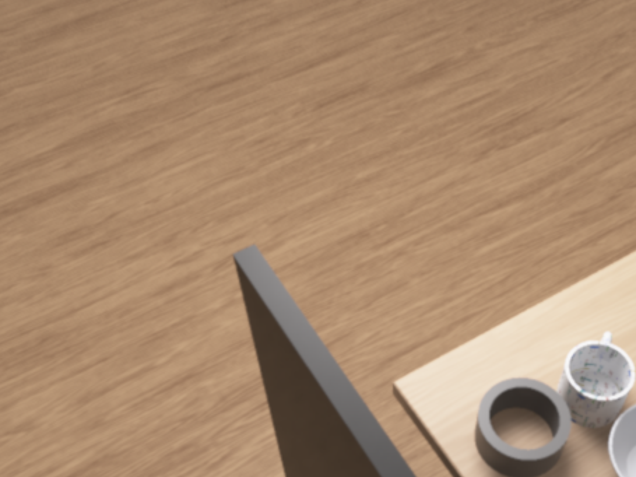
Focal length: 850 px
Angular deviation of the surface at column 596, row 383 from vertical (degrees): 90
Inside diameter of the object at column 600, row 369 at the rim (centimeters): 6.9
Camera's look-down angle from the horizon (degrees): 49
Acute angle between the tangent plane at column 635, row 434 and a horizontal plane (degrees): 47
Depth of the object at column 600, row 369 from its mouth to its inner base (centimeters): 5.7
